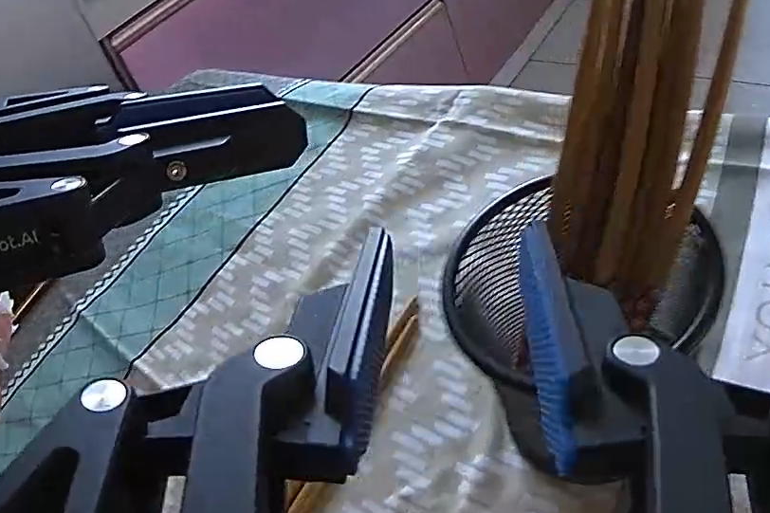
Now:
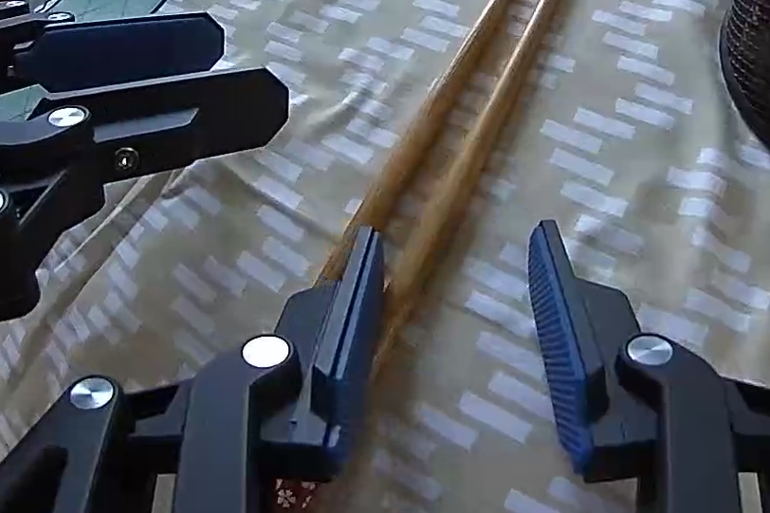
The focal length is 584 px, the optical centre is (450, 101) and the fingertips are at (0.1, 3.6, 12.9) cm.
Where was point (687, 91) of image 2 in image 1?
[478, 417]
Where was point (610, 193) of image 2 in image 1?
[423, 475]
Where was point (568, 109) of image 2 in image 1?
[408, 425]
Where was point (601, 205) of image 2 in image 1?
[417, 482]
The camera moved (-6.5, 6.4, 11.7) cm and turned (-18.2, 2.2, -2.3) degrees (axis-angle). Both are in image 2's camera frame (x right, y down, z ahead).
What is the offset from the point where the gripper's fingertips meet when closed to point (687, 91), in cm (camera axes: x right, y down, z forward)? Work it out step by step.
In image 1: (478, 417)
Lens distortion: significant, but it mostly cancels in the depth
With the camera's turn undone = (478, 417) rotated by (18.2, -2.2, 2.3) degrees = (446, 206)
Shift in x = 446 - 687 = -241 px
Pixels from centre = 446 - 450 = -4 px
Depth = (focal length · move right - pixels from centre · move ahead) / shift = (584 · (-6.5) - (-4) · 11.7) / (-241) = (-3796 - (-46.8)) / (-241) = -3749.2 / (-241) = 15.6 cm
Right of the camera ≈ 6.7 cm
Down from the camera ≈ -0.3 cm
From the fingertips = (right, down, depth) - fingertips = (6.7, -0.3, 15.6) - (0.1, 3.6, 12.9) = (6.6, -3.9, 2.7) cm
Would closing now pinch that exact spot? no
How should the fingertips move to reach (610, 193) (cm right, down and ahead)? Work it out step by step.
In image 1: (423, 475)
Lens distortion: too large to triangulate
Depth ≈ 13.4 cm
Right of the camera ≈ 3.8 cm
Down from the camera ≈ 2.2 cm
From the fingertips = (right, down, depth) - fingertips = (3.8, 2.2, 13.4) - (0.1, 3.6, 12.9) = (3.7, -1.4, 0.5) cm
Would closing now pinch that exact spot? maybe
